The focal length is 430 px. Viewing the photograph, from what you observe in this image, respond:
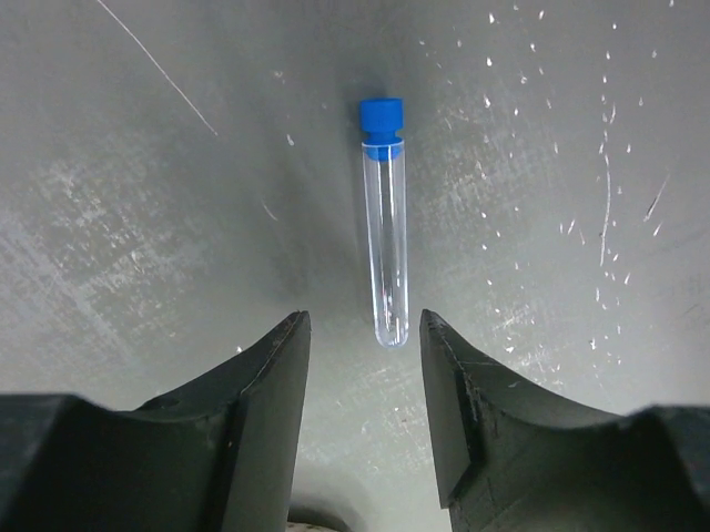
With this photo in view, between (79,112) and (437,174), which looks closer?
(79,112)

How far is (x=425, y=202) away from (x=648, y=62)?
87 millimetres

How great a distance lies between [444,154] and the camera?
0.14 meters

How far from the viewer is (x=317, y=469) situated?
0.19 meters

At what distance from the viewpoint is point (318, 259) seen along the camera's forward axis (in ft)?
0.49

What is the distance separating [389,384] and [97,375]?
0.11 metres

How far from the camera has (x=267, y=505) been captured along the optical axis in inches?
3.60

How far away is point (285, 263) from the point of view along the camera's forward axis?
149 mm

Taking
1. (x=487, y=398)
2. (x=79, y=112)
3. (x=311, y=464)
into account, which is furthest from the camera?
(x=311, y=464)

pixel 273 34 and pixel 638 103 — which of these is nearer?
pixel 273 34

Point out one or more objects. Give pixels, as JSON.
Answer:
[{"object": "clear blue-capped vial", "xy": [385, 222]}]

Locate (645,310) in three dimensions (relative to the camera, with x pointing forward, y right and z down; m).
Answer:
(0.191, 0.126, 0.020)

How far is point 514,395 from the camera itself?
78 millimetres

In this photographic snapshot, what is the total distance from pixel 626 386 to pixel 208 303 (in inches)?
7.78

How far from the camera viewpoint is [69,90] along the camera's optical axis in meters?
0.12

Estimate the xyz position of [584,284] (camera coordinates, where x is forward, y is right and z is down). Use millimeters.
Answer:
(178, 92, 7)

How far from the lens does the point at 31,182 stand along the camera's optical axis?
0.407ft

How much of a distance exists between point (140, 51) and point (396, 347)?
0.428 ft
